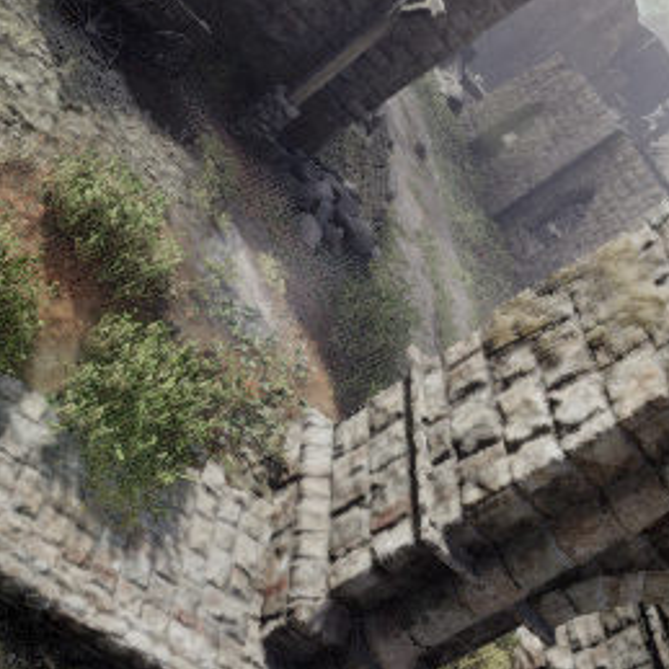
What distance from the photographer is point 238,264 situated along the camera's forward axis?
1296 cm

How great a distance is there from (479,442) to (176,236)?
473cm

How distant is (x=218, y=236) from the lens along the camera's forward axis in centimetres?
1288

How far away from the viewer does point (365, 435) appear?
1091 cm

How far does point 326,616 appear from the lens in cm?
965

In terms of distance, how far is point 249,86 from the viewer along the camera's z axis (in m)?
17.1

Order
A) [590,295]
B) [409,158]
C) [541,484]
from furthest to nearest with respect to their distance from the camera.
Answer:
[409,158] → [590,295] → [541,484]

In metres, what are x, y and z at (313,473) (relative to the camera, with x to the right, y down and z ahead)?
(-0.20, 1.67, 10.95)

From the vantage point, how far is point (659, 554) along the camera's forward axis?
9.17 m

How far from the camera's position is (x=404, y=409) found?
419 inches

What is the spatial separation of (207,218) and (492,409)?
5725mm

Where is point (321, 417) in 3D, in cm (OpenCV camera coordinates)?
(-12, 104, 1174)

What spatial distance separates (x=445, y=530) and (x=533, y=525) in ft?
3.01

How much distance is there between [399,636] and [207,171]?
299 inches

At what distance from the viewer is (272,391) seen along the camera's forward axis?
39.5 feet

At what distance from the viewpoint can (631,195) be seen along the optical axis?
88.3ft

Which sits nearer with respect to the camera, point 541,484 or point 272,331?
point 541,484

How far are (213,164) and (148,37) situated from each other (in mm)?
2311

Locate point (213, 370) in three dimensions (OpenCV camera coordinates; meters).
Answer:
(-1.51, 0.38, 11.07)

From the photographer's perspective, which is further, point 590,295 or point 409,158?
point 409,158

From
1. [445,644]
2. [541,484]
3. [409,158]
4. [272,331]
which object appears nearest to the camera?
[541,484]

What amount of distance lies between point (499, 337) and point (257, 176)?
7068mm
